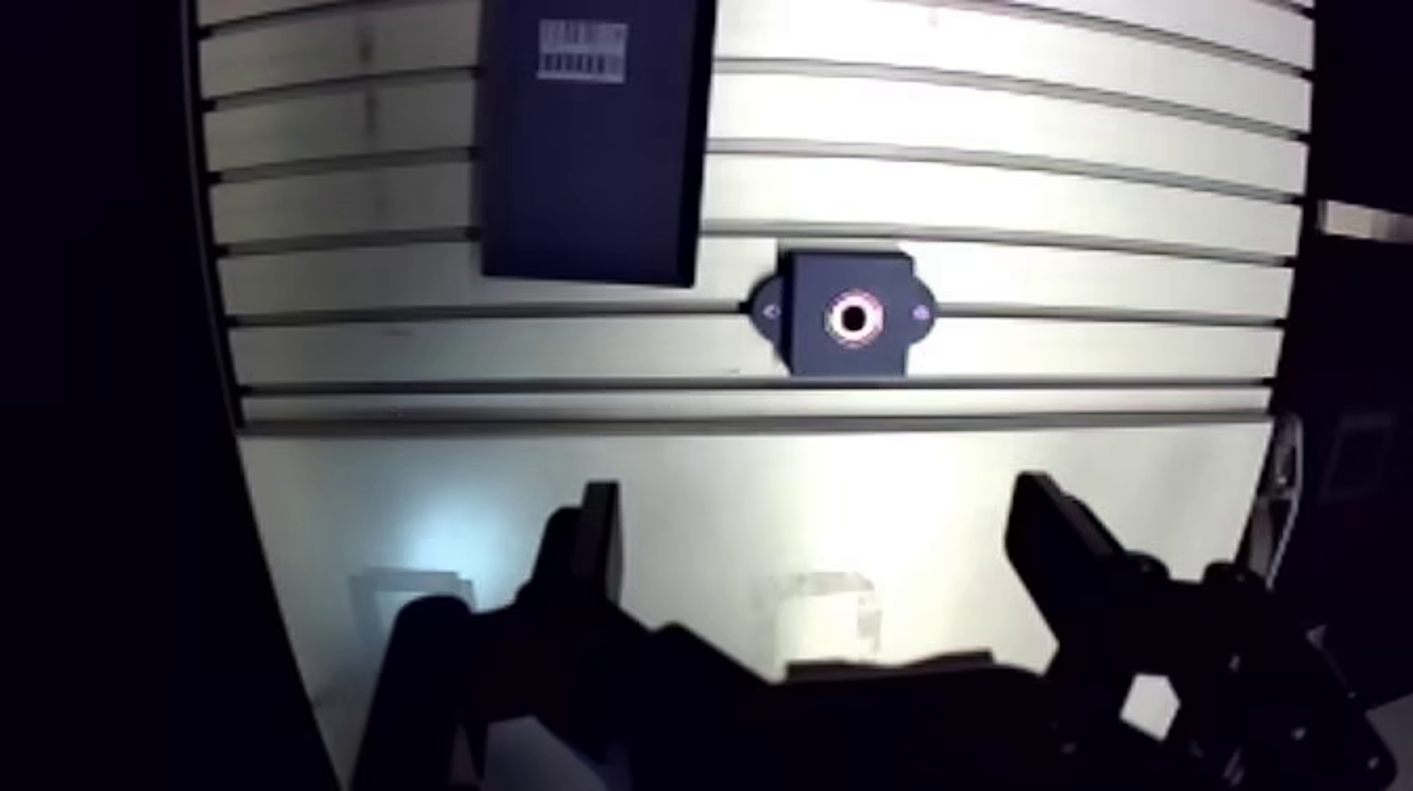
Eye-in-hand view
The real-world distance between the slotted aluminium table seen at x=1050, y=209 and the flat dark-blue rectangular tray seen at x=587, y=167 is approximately 11.7 in.
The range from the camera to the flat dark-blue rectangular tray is 18.1 in.
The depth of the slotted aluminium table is 18.8 in.
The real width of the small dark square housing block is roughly 3.1 in.
